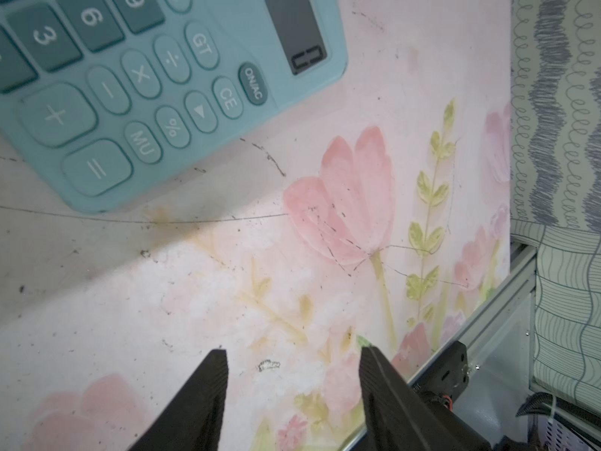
**What's the z-distance of the spot at pixel (252, 29) from the camera, in cm?**
11.6 cm from the camera.

**Give the depth of the teal calculator located at (157, 97) relative to the camera. [cm]**
Roughly 10.8 cm.

**nearer the camera? the mat located at (211, 293) or the spot at pixel (453, 163)**
The mat located at (211, 293) is in front.

**Please compute the straight-line distance between the teal calculator located at (157, 97) and the mat located at (211, 293). [cm]**
The distance is about 10.3 cm.

**Camera-to-spot at pixel (247, 304) range, in cm?**
17.0 cm.

**the spot at pixel (290, 88) further than 20 cm from cam**
no

**Could you estimate how far the spot at pixel (456, 132) is from the camera, in cm?**
About 25.2 cm from the camera.

